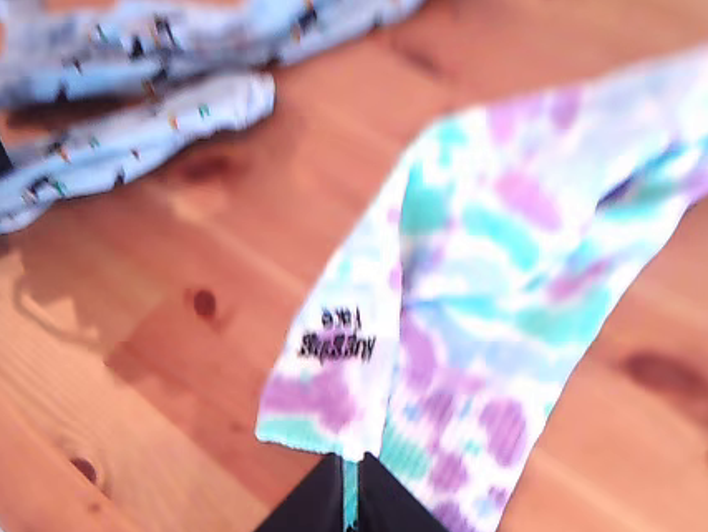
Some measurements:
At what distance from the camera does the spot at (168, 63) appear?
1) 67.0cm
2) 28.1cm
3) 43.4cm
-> 3
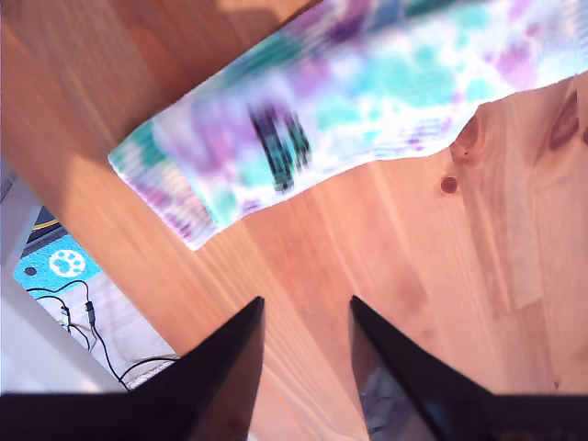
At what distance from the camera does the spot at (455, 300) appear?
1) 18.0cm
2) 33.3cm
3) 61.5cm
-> 2
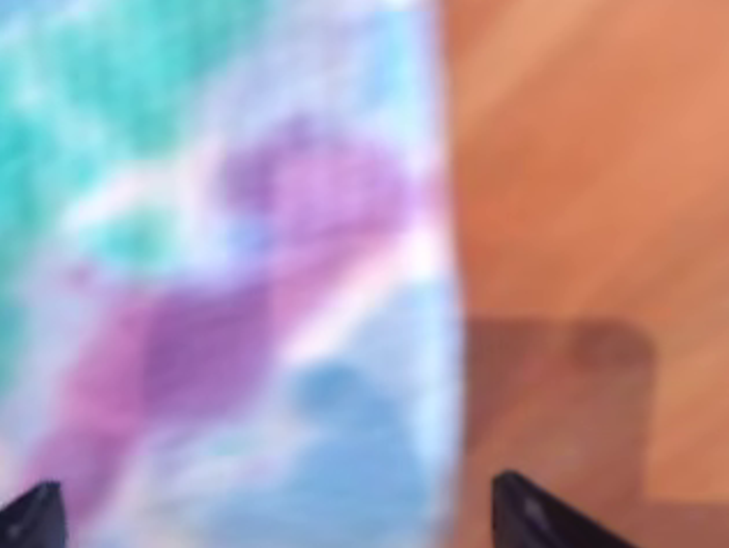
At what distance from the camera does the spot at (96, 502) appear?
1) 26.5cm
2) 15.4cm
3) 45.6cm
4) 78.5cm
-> 2
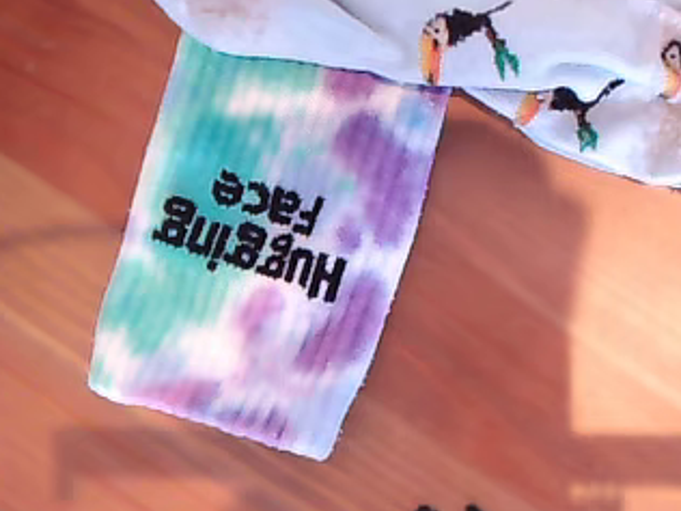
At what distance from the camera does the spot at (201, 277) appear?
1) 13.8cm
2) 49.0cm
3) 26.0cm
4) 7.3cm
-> 3
